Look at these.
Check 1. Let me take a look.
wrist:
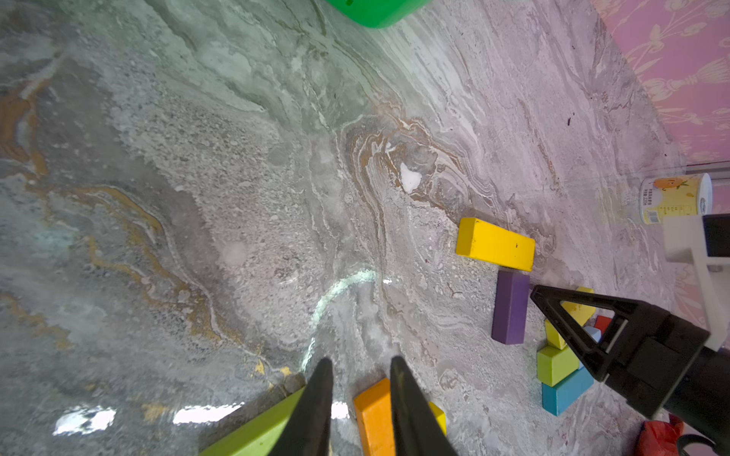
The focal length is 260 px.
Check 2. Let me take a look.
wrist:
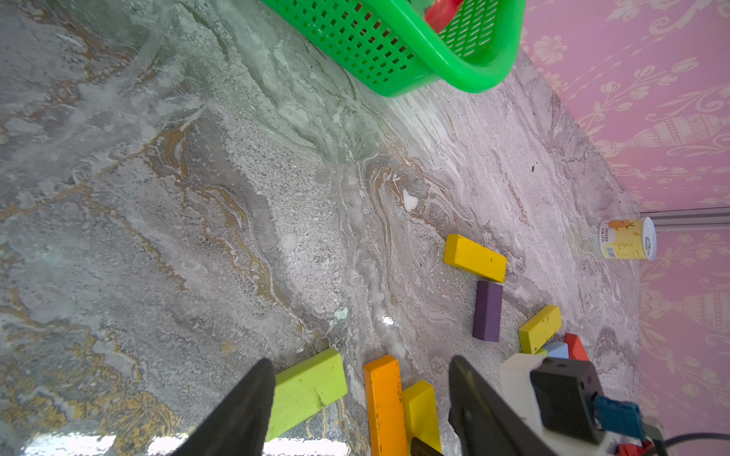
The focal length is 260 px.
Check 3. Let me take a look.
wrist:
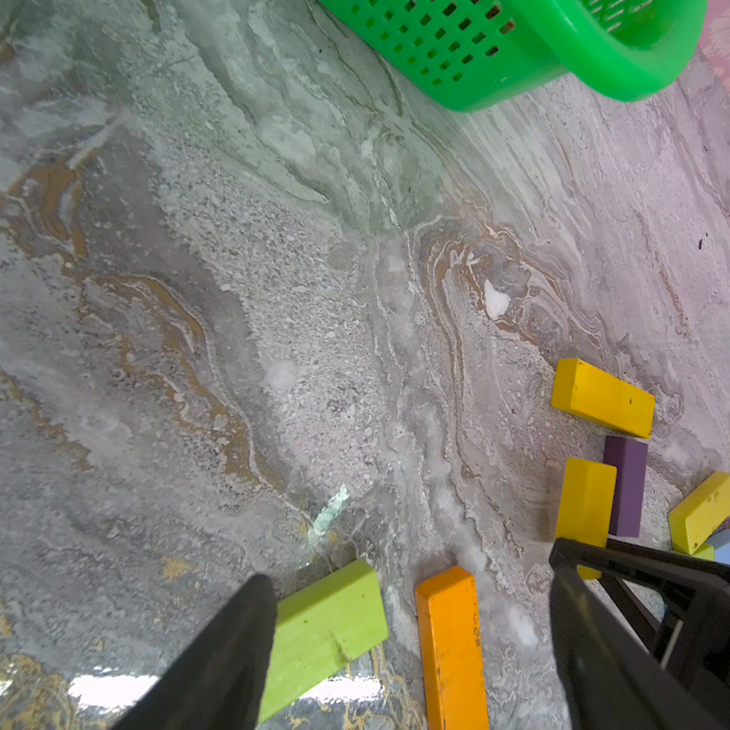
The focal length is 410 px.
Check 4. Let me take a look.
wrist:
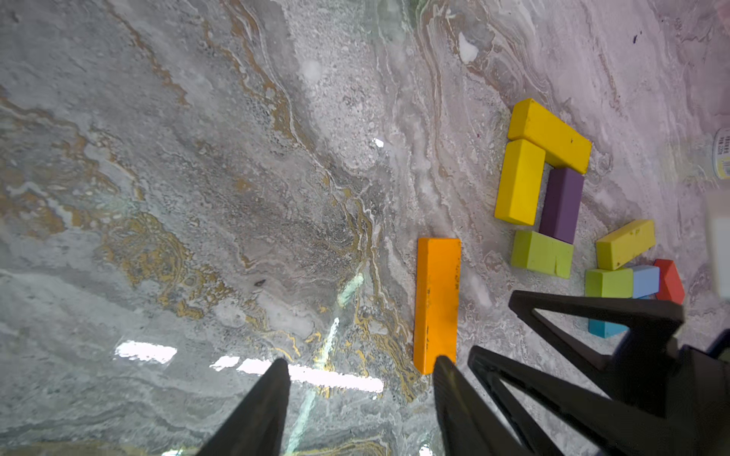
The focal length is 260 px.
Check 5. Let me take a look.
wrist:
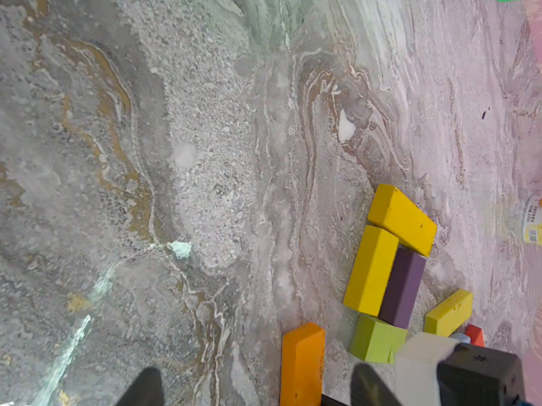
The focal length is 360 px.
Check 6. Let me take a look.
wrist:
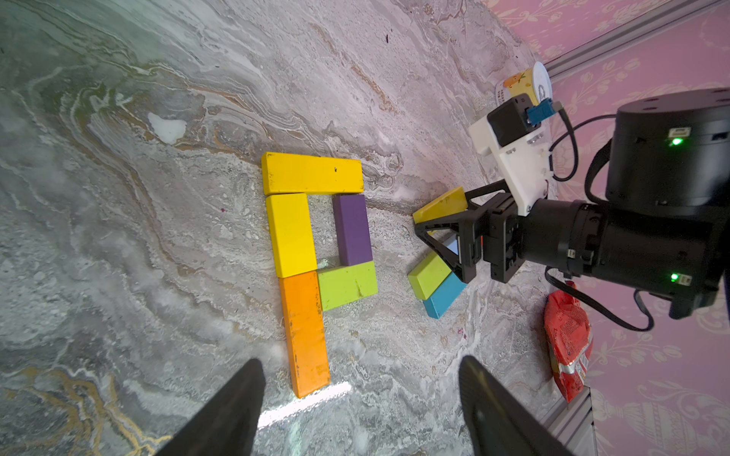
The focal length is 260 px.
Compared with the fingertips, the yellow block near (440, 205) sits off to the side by 97 millimeters right.
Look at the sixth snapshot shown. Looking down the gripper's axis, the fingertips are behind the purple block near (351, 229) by 146 millimeters.
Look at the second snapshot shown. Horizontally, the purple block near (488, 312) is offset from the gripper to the right.
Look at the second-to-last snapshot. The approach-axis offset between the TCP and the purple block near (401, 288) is 170 millimeters.
